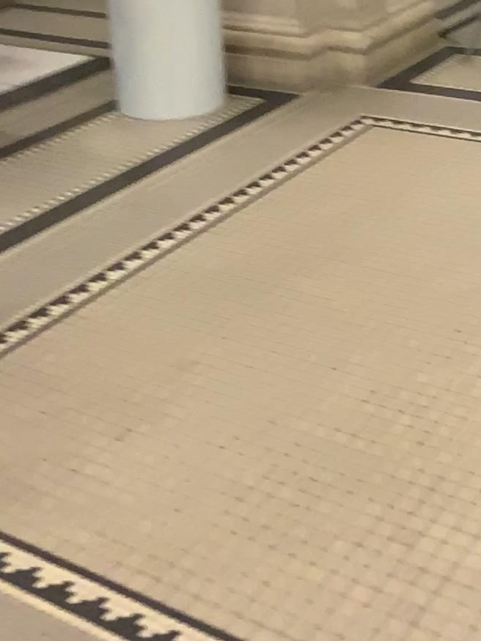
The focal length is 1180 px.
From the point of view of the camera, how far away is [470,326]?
2939mm

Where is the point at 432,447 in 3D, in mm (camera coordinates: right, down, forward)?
(400, 263, 2483)

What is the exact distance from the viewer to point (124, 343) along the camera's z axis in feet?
9.59

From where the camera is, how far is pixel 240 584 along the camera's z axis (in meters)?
2.14

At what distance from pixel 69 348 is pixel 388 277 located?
2.93 feet

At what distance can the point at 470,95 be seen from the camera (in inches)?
180

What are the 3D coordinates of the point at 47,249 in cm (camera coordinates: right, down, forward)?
(-57, -21, 345)

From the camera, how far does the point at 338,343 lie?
2.89m

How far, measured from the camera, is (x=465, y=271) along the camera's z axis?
322 centimetres

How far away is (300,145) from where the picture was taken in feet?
13.7

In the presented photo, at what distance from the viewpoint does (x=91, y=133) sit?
4.38 metres

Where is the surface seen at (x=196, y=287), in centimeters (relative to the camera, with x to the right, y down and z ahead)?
(-12, -9, 318)

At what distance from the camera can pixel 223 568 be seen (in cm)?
218
